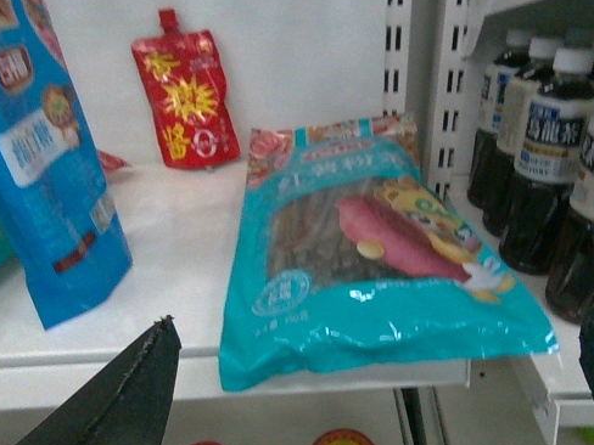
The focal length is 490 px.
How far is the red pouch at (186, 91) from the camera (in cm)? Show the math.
True span ~ 17.4 cm
Opposite edges: (163, 10), (207, 165)
Span in the image = sqrt((207 - 163)**2 + (165 - 10)**2) = 161 px
Distance = focal length * true span / span in the image = 490 * 17.4 / 161 = 53.0 cm
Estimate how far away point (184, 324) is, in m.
0.343
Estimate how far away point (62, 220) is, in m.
0.330
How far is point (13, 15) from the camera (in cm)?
31.2
